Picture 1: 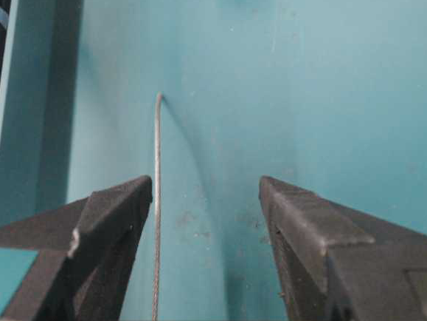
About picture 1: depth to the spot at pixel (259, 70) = 22.4 centimetres
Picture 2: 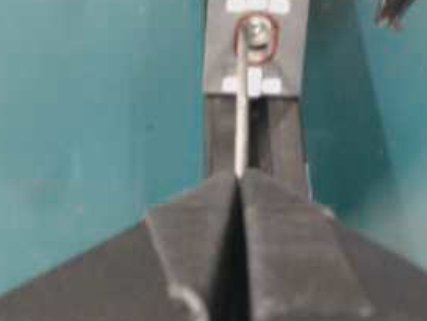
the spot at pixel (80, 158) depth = 23.3 centimetres
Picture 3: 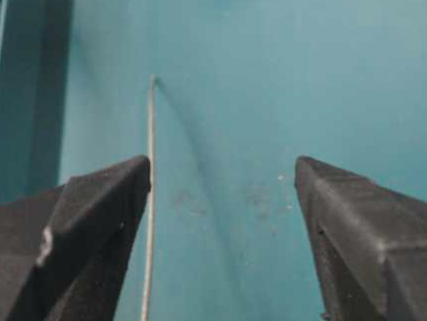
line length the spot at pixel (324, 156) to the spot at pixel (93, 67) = 11.3 centimetres
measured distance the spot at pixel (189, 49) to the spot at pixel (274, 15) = 4.4 centimetres
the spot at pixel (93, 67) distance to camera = 29.7 centimetres
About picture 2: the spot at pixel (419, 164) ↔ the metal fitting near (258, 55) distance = 6.6 centimetres
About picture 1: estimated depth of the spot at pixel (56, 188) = 21.0 centimetres
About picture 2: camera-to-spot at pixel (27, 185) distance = 22.7 centimetres
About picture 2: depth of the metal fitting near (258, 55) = 18.7 centimetres
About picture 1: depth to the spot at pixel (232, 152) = 21.3 centimetres
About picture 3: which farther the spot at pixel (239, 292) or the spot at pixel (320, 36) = The spot at pixel (320, 36)
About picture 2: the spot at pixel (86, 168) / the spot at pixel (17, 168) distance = 1.5 centimetres
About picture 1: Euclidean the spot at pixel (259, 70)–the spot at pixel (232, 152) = 4.1 centimetres
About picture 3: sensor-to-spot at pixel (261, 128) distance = 28.1 centimetres
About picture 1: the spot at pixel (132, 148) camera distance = 21.3 centimetres
